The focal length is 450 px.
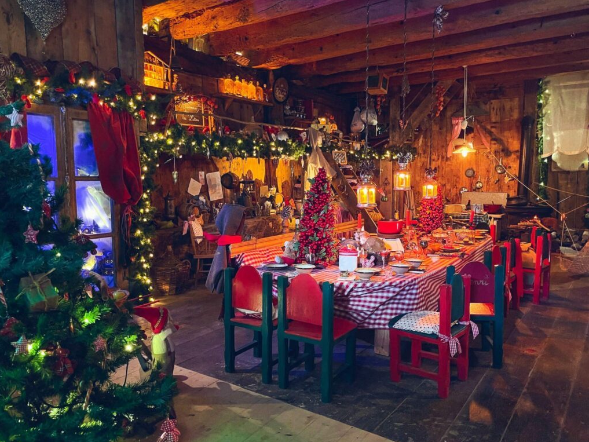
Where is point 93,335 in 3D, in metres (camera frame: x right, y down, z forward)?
(-0.90, 0.51, 2.03)

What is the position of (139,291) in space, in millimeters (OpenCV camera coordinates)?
(-1741, 796, 5110)

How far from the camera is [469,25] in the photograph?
560 cm

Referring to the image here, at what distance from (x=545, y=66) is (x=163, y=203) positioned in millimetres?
6965

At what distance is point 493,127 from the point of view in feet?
32.9

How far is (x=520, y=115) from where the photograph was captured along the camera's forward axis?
9.72 metres

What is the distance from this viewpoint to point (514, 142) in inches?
387

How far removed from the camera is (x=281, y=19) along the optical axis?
6.10 metres

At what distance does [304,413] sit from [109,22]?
4377 millimetres

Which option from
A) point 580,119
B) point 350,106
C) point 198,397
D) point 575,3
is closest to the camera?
point 198,397

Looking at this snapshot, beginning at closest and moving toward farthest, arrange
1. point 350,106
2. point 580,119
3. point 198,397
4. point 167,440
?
1. point 167,440
2. point 198,397
3. point 580,119
4. point 350,106

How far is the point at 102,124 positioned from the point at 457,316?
3.77 metres

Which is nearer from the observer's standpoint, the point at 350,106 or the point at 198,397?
the point at 198,397

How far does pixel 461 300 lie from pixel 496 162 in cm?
779

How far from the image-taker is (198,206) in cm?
650

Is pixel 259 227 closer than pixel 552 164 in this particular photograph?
Yes

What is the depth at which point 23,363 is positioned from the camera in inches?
71.7

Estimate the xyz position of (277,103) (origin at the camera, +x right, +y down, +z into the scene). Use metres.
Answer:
(-0.31, -2.10, 8.15)

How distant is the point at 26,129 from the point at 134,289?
1984mm

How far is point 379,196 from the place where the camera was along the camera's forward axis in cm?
966

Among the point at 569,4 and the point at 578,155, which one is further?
the point at 578,155

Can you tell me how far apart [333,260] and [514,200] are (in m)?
6.71

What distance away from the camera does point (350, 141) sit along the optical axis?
9.45 metres
